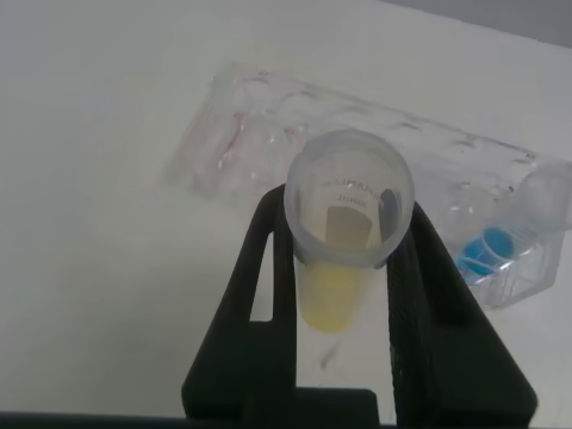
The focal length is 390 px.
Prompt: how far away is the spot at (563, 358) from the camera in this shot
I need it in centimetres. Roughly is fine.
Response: About 25 cm.

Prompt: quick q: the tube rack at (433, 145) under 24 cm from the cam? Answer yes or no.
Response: No.

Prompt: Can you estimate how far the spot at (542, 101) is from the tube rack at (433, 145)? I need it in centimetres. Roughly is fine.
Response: About 11 cm.

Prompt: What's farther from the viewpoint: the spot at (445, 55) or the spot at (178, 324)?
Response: The spot at (445, 55).

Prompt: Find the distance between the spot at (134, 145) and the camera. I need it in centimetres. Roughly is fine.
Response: About 35 cm.

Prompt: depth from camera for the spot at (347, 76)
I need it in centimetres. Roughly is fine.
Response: About 36 cm.

